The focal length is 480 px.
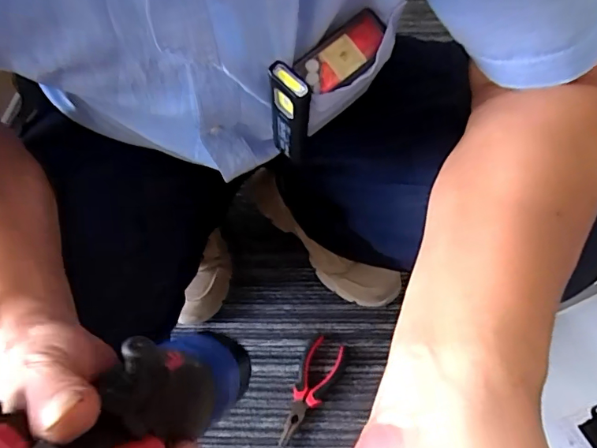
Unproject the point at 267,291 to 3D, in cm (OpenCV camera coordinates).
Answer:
(-4.6, 10.1, 72.8)

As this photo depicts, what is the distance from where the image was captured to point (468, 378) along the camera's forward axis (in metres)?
0.158

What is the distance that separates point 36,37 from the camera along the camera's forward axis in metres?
0.267

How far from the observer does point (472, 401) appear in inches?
5.99

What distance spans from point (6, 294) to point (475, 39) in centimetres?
29.3

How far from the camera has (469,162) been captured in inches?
10.46

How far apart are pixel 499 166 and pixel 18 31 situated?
0.265 metres

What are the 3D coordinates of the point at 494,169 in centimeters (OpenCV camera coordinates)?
(9.9, -2.8, 24.5)

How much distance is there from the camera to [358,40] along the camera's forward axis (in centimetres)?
28.7

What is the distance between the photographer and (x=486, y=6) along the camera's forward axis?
23.7cm

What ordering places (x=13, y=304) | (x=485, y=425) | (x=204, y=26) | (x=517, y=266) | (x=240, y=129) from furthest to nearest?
1. (x=240, y=129)
2. (x=13, y=304)
3. (x=204, y=26)
4. (x=517, y=266)
5. (x=485, y=425)

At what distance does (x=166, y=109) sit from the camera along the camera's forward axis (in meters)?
0.347

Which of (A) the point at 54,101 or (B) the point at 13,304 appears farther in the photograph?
(A) the point at 54,101

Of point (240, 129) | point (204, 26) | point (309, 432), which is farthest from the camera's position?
point (309, 432)

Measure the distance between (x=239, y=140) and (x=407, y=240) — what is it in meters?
0.159

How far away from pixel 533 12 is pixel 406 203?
7.00 inches

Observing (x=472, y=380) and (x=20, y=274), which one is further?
(x=20, y=274)

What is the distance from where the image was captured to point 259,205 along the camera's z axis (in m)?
0.749

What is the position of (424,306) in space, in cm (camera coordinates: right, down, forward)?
(5.2, 3.4, 20.2)

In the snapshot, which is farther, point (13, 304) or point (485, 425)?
point (13, 304)

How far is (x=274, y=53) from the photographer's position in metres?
0.269

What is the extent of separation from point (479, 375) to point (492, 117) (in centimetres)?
16.5

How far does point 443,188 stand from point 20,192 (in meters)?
0.292
